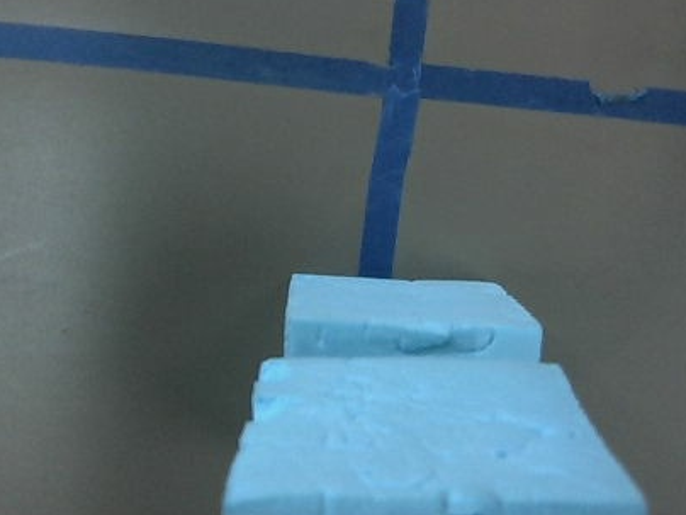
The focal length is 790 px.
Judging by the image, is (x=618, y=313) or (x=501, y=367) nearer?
(x=501, y=367)

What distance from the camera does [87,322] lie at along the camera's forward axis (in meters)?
0.24

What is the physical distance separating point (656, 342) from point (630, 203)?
0.04m

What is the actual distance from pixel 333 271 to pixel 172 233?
49mm

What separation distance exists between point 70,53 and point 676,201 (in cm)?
18.1

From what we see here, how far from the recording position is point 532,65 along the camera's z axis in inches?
8.83

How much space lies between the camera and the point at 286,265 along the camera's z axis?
9.18 inches

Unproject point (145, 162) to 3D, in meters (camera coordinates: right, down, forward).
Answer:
(-0.058, -0.028, 0.229)

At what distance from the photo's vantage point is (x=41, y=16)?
223 millimetres

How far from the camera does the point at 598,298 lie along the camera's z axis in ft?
0.77

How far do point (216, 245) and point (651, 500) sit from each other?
0.504 feet

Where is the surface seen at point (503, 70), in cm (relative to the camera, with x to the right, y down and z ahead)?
(4.6, -5.4, 22.5)

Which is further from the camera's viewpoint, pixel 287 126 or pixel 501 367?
pixel 287 126

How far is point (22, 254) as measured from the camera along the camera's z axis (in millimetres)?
233

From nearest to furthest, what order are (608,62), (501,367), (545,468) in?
(545,468), (501,367), (608,62)

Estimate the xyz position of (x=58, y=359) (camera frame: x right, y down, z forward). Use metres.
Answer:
(-0.085, 0.030, 0.238)

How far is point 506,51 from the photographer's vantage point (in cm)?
22.4

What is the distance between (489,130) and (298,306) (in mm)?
83

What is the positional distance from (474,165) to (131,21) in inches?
4.21

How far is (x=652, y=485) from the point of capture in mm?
244

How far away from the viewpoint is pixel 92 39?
0.22m

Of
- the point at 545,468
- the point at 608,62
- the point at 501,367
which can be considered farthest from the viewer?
the point at 608,62

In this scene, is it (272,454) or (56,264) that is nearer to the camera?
(272,454)
